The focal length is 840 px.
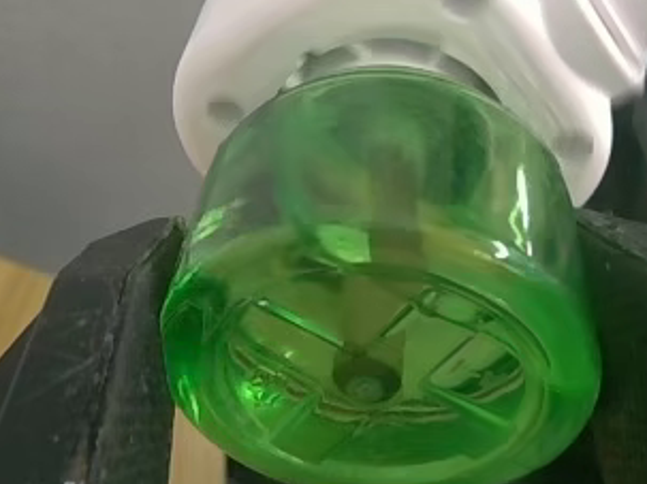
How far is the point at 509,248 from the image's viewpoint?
0.077 m

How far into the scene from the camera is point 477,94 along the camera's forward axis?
0.092m

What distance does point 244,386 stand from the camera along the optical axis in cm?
9.3

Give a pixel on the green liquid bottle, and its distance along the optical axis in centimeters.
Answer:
(368,256), 7.7 centimeters

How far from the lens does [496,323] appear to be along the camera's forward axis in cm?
8.1

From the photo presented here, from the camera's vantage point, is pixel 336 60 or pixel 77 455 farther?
pixel 336 60

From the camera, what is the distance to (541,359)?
83 millimetres

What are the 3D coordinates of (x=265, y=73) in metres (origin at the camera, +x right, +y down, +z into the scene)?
(-0.007, -0.021, 0.106)

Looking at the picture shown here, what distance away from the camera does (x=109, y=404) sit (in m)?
0.065

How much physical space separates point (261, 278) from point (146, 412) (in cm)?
1.6

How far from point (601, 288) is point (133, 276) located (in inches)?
1.82

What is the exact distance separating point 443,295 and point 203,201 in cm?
2.8

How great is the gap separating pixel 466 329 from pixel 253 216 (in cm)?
2.3

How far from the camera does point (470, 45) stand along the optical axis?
0.329 ft

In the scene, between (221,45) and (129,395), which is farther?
(221,45)

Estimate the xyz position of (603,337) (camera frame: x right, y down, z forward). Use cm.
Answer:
(2.8, 0.9, 8.6)

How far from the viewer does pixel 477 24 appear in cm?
9.9
